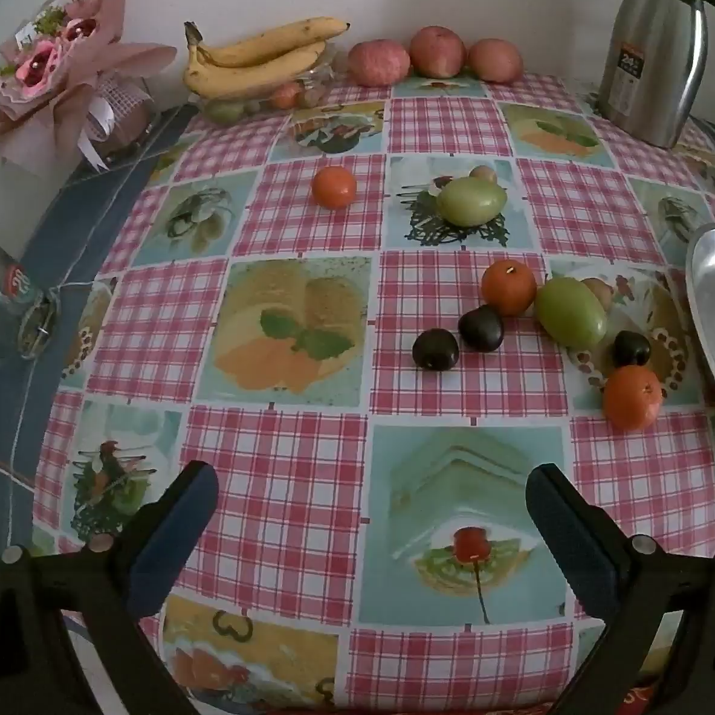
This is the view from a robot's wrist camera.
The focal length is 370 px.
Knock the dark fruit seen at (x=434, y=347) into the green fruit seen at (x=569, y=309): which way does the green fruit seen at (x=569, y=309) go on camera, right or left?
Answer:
right
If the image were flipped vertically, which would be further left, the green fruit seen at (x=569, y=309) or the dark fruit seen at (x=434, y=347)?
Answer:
the dark fruit
